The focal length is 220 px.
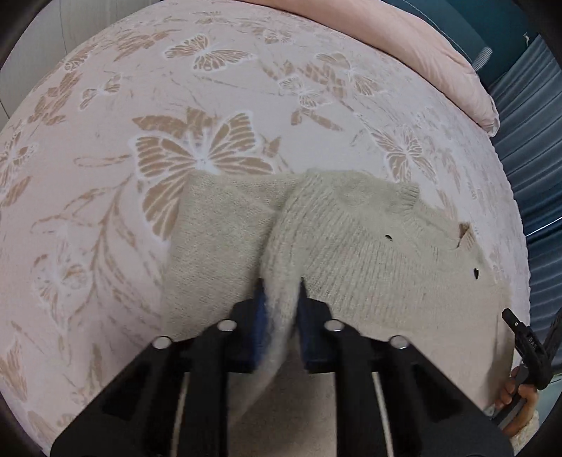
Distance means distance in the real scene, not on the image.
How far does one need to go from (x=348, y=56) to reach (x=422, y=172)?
0.32 meters

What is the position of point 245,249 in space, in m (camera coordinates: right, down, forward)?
(-0.023, 0.014, 0.139)

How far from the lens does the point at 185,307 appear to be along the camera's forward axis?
11.9cm

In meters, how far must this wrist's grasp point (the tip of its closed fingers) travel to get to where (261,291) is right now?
0.02

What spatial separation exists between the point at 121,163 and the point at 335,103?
0.26 metres

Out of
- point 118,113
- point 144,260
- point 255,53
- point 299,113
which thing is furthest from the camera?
point 255,53

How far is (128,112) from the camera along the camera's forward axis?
0.15 metres

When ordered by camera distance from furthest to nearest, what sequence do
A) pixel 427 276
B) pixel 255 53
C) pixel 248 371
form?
pixel 255 53
pixel 427 276
pixel 248 371

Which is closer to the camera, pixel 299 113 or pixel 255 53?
pixel 299 113

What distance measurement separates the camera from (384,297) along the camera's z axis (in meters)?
0.16

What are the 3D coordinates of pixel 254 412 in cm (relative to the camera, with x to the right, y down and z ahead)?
(-1.7, 12.2, 10.4)

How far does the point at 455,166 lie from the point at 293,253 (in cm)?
43.7

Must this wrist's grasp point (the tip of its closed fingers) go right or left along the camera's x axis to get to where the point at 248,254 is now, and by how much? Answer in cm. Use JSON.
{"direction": "left", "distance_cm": 2.0}

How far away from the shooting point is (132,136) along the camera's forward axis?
0.14 meters

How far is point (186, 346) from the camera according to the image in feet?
0.23

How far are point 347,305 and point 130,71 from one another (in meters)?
0.34

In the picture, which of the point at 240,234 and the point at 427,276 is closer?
the point at 240,234

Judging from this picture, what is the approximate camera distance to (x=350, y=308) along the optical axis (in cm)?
14.4

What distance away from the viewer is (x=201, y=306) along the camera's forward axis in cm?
12.1

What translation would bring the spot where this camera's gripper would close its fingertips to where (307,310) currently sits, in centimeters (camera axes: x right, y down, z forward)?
(1.3, 0.3, -3.6)

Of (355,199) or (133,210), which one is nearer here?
(133,210)

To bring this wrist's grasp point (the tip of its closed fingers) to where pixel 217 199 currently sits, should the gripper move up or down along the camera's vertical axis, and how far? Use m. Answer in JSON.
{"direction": "up", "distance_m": 0.055}

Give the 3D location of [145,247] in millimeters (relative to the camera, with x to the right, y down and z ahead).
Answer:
(-90, 13, 125)

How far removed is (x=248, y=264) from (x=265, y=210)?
0.04m

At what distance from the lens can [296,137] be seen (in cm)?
20.1

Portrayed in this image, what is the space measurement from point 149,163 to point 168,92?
9.6 cm

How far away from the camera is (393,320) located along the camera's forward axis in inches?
6.10
